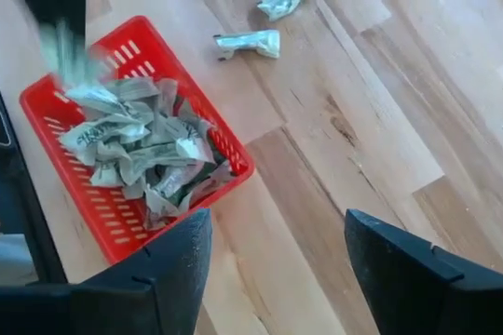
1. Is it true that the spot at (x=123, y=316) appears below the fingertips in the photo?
yes
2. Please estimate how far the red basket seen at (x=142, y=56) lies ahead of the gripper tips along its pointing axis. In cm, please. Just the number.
17.3
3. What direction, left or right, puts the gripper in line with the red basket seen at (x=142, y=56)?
left
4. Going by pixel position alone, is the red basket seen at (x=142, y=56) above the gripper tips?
yes
